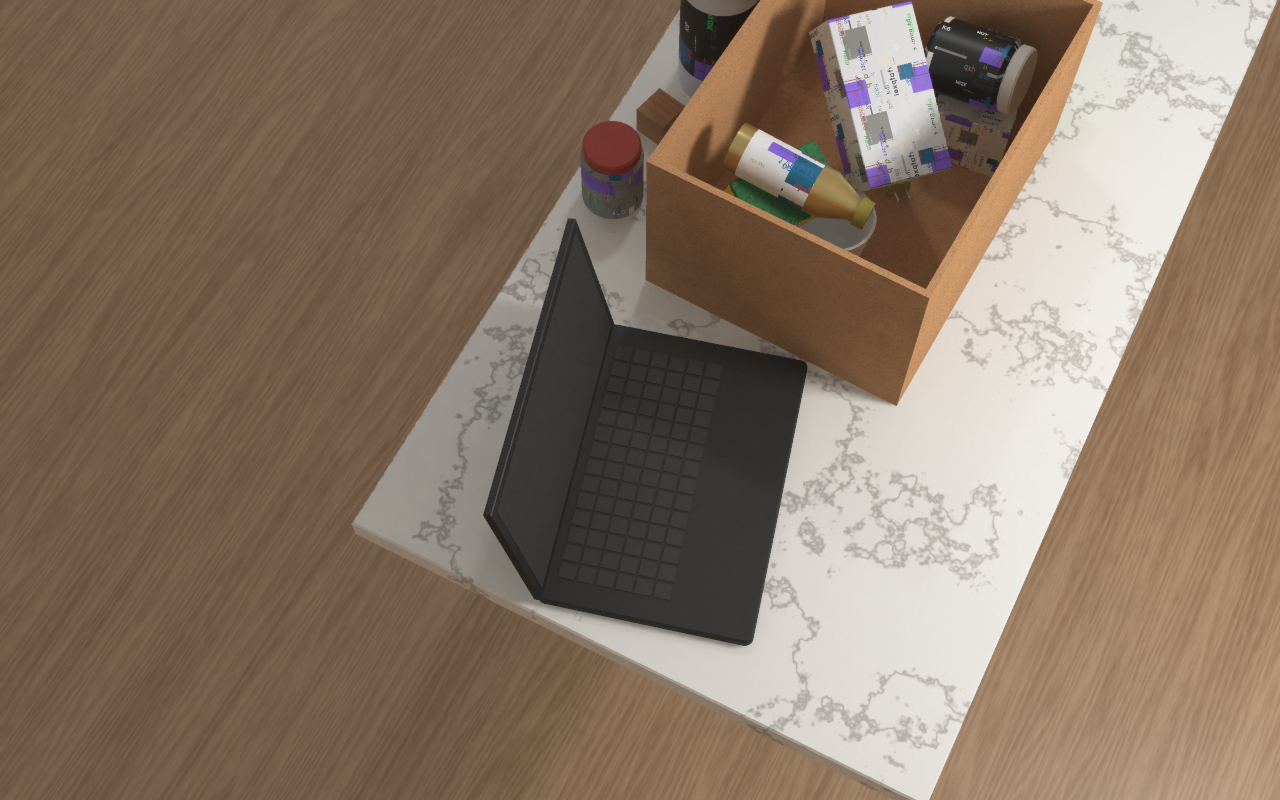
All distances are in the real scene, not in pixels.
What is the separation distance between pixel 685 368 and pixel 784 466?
0.488 feet

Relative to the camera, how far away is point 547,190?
2609 millimetres

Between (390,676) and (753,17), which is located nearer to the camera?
(753,17)

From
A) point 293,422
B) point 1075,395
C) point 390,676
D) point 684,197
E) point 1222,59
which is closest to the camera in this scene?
point 684,197

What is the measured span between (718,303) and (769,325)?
0.060m

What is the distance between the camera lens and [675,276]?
5.814 ft

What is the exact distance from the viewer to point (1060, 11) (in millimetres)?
1737

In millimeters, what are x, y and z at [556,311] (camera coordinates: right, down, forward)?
(-78, -83, 1584)

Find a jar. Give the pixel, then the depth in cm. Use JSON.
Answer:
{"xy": [612, 170], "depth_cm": 176.4}

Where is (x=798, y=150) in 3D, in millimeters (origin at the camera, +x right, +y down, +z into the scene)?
(159, -250, 1692)

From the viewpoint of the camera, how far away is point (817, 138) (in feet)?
6.214

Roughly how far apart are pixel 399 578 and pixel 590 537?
72.2 centimetres

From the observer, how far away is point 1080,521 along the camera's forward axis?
2.361 metres

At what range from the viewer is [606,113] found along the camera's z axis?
267.6cm

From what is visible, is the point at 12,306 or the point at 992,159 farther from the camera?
the point at 12,306

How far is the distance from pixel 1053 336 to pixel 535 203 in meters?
1.037

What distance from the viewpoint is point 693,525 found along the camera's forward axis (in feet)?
5.486

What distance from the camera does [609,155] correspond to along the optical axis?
1.768 meters
